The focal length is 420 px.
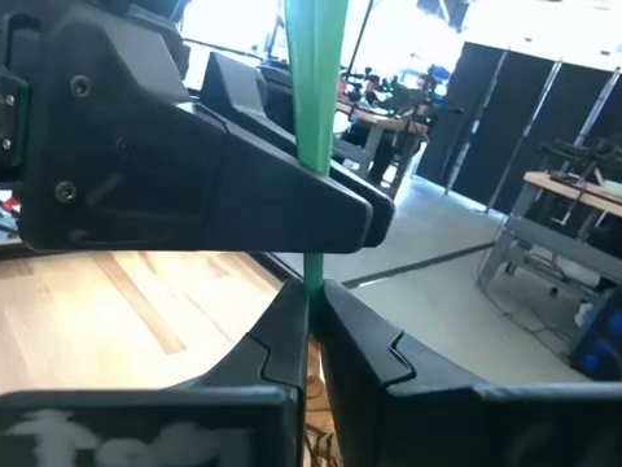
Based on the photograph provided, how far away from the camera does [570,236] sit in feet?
8.286

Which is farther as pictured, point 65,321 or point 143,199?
point 65,321

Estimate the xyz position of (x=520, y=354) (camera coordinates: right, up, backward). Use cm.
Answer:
(108.2, -63.0, -226.3)

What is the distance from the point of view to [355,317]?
0.272 feet

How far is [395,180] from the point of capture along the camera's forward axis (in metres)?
3.772

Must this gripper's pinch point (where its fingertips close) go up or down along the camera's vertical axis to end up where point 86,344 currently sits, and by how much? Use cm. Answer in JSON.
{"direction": "down", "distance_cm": 8.3}

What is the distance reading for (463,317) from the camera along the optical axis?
245.3 centimetres

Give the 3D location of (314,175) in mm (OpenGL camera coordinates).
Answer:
(0, 12, -86)

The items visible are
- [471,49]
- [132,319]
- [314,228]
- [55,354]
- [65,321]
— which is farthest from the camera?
[471,49]

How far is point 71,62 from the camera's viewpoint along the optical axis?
0.085m

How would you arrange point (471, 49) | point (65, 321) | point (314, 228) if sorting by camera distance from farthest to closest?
1. point (471, 49)
2. point (65, 321)
3. point (314, 228)

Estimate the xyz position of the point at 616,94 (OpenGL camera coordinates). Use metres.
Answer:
(2.745, 1.258, -3.955)

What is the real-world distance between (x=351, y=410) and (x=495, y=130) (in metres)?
5.116

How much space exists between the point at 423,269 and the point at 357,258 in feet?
1.629

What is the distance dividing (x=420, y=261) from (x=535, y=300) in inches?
32.09

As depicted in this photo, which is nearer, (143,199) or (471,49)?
(143,199)

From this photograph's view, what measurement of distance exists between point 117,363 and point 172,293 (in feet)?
0.411

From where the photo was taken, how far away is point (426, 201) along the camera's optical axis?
4691 millimetres

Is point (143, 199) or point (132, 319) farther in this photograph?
point (132, 319)

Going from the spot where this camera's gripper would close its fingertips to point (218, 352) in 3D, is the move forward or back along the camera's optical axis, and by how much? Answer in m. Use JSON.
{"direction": "forward", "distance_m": 0.302}

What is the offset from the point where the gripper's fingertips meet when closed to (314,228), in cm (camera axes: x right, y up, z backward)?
(-0.2, 1.8, 2.1)

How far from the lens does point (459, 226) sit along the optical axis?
4.143 meters

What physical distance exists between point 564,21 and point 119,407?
5.206m

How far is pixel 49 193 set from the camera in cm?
9.0

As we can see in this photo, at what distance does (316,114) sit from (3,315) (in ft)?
1.342

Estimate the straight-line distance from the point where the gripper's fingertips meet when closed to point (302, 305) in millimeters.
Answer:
22

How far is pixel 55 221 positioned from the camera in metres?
0.093
